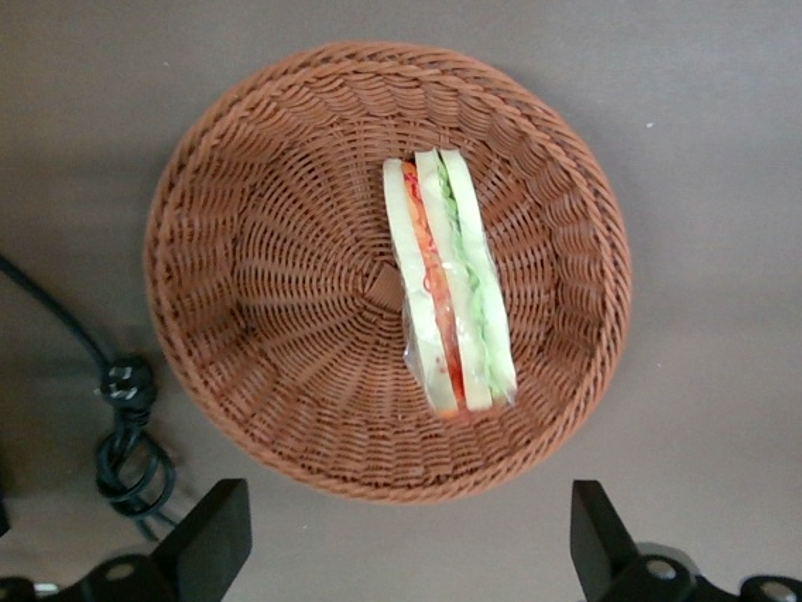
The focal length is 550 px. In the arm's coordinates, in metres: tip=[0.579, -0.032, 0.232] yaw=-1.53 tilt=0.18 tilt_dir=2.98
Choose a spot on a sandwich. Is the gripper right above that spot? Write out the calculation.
Sandwich: pixel (459, 341)
Where the gripper would land: (437, 338)
Error right in the image ≈ 0.011 m
Error up in the image ≈ 0.000 m
Image right, in the arm's axes = (cos(yaw), sin(yaw)) = (cos(-1.53), sin(-1.53)) = (0.041, -0.999)
Image up, in the arm's axes = (-sin(yaw), cos(yaw)) = (0.999, 0.041)
Move = error right × image right + error up × image up = 0.011 × (0.041, -0.999) + 0.000 × (0.999, 0.041) = (0.000, -0.011) m
Target = tip + move = (0.579, -0.032) + (0.000, -0.011) = (0.579, -0.043) m
Length of the move = √(0.000² + (-0.011)²) = 0.011 m
Lined up (within 0.02 m)? 0.011 < 0.02, so yes
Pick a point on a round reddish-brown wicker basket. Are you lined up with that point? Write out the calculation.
Round reddish-brown wicker basket: pixel (274, 284)
Where the gripper would land: (437, 338)
Error right in the image ≈ -0.116 m
Error up in the image ≈ -0.001 m
Image right, in the arm's axes = (cos(yaw), sin(yaw)) = (cos(-1.53), sin(-1.53)) = (0.041, -0.999)
Image up, in the arm's axes = (-sin(yaw), cos(yaw)) = (0.999, 0.041)
Move = error right × image right + error up × image up = -0.116 × (0.041, -0.999) + (-0.001) × (0.999, 0.041) = (-0.006, 0.116) m
Target = tip + move = (0.579, -0.032) + (-0.006, 0.116) = (0.573, 0.084) m
Length of the move = √((-0.006)² + 0.116²) = 0.116 m
Lined up (within 0.02 m)? 0.116 ≥ 0.02, so no
